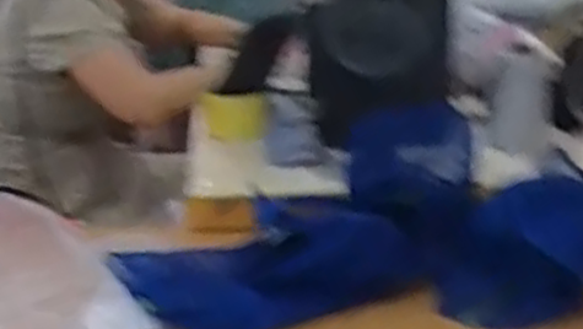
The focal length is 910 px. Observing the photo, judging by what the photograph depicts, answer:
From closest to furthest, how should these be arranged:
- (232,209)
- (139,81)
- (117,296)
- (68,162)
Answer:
(117,296) < (232,209) < (139,81) < (68,162)

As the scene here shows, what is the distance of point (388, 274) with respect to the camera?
71.6cm

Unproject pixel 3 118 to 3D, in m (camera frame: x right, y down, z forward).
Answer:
(-0.450, -0.073, 1.392)

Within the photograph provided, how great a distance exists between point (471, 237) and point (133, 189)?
917 mm

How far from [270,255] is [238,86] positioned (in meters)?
0.464

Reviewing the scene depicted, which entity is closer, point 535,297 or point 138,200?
point 535,297

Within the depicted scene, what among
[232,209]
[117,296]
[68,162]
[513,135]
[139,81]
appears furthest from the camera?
[68,162]

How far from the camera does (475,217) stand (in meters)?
0.718

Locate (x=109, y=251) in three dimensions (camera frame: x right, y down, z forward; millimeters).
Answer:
(-142, 68, 701)

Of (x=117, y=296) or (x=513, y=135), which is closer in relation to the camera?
(x=117, y=296)

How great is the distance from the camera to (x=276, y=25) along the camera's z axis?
104.1 cm

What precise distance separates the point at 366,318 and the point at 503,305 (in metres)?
0.109

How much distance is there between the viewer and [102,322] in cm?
64.1

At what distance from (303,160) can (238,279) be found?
0.344 meters

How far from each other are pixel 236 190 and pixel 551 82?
0.379m

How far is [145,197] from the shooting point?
1.541m

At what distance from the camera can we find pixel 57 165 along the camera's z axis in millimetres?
1479

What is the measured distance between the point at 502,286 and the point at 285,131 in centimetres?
39.0

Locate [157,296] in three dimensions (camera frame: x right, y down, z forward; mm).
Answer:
(-103, 102, 691)

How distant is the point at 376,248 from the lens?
0.708 meters

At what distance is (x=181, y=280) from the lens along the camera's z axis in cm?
69.4

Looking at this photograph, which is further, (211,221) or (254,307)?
(211,221)

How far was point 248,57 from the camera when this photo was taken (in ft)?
3.578
